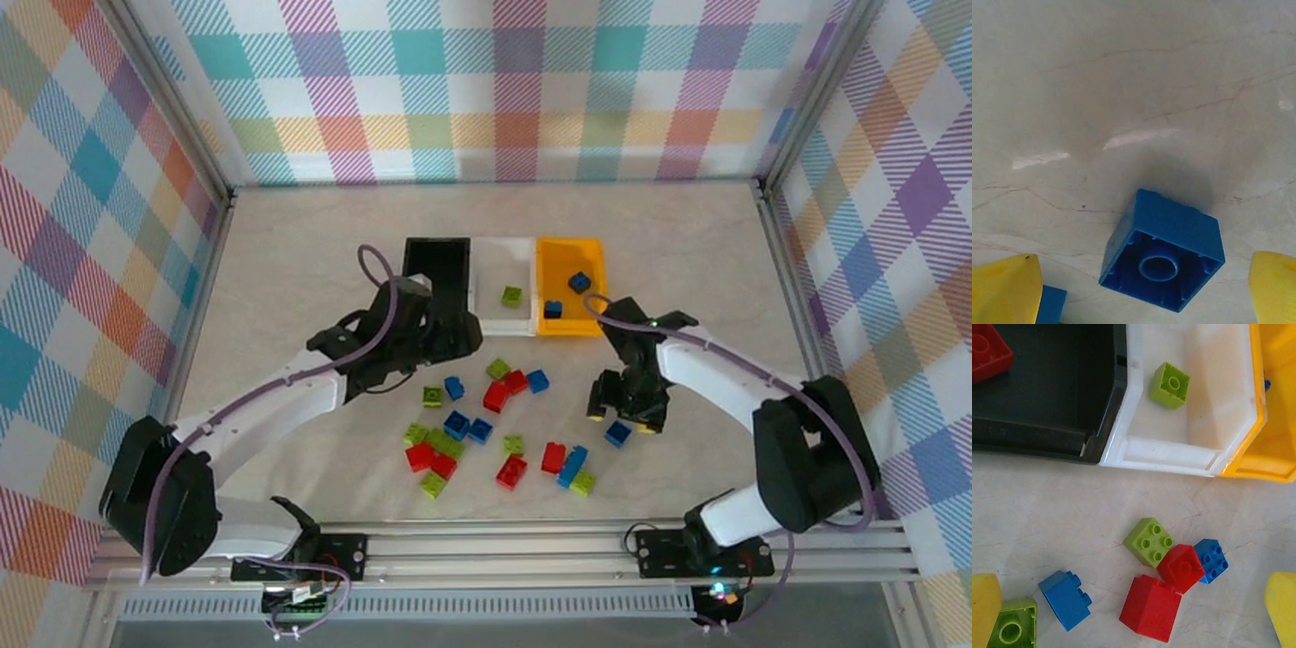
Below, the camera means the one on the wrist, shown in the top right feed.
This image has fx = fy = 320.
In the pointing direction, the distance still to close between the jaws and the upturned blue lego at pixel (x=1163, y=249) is 0.010m.
